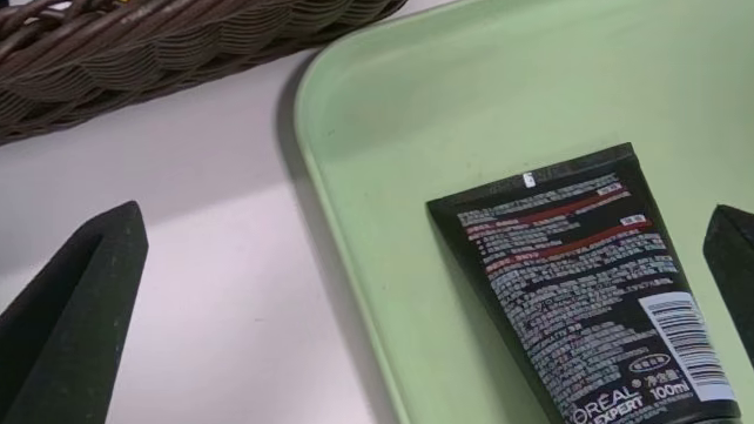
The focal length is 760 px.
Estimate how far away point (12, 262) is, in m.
0.267
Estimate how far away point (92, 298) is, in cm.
10.0
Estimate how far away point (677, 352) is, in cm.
21.6
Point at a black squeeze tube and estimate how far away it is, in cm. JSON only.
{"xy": [552, 231], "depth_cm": 25.4}
